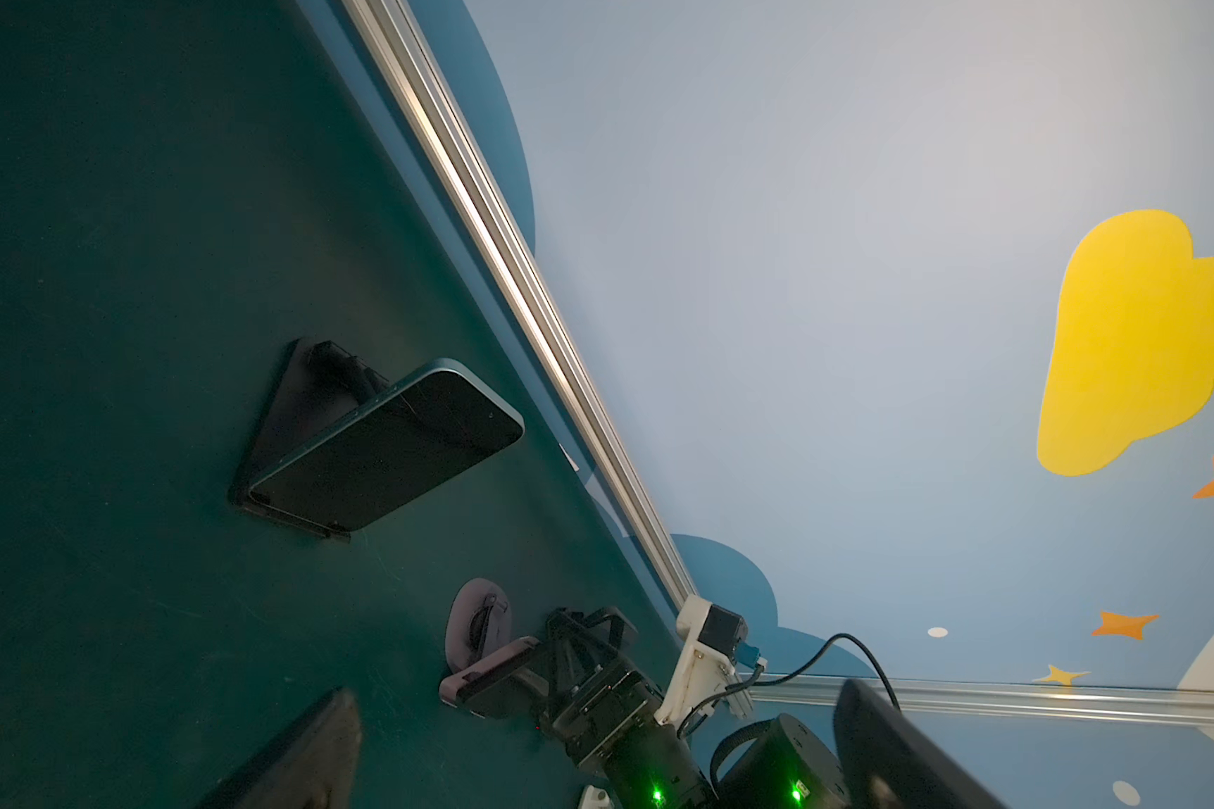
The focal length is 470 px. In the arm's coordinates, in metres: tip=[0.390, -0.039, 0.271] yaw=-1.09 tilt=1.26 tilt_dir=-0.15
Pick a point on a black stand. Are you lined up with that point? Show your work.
Black stand: pixel (283, 418)
Going straight down, the gripper lands at: (68, 679)
Error right in the image ~ 0.051 m
Error up in the image ~ 0.132 m
Image right, in the arm's axes = (cos(yaw), sin(yaw)) = (cos(-1.09), sin(-1.09)) = (0.462, -0.887)
Image up, in the arm's axes = (-sin(yaw), cos(yaw)) = (0.887, 0.462)
Move = error right * image right + error up * image up = 0.051 * (0.462, -0.887) + 0.132 * (0.887, 0.462) = (0.141, 0.016) m
Target = tip + move = (0.390, -0.039) + (0.141, 0.016) = (0.531, -0.023) m
Length of the move = sqrt(0.141**2 + 0.016**2) = 0.142 m
Lined up (within 0.02 m)? 0.142 >= 0.02, so no
